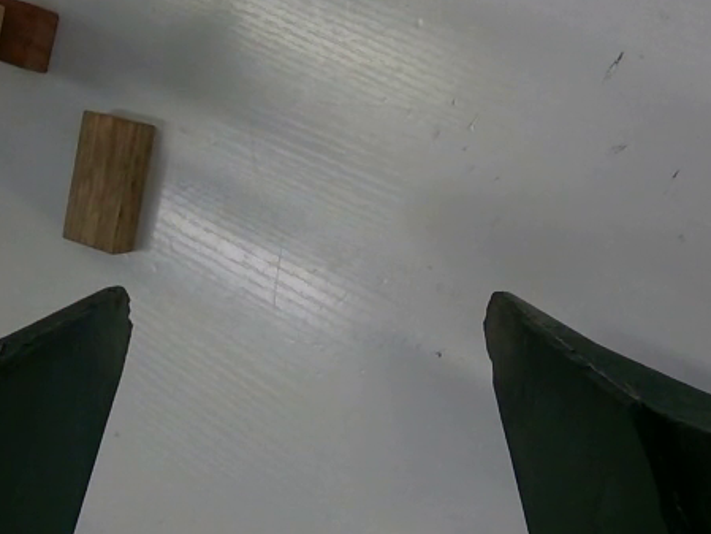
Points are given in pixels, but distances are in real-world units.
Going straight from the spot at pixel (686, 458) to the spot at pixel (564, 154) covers 17 cm.
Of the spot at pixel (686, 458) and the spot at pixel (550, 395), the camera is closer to the spot at pixel (686, 458).
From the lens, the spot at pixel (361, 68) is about 24 cm away.
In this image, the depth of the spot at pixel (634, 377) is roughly 9 cm.
